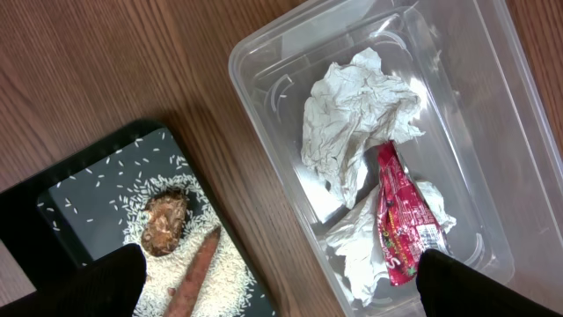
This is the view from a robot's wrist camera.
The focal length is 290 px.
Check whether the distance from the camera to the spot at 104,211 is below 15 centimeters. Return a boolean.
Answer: False
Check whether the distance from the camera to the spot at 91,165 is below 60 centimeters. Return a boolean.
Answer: True
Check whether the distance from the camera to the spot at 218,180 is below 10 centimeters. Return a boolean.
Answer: False
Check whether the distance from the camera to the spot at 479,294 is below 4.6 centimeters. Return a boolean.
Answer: False
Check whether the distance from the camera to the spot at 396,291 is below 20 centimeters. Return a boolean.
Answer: False
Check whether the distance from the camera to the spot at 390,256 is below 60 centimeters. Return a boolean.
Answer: True
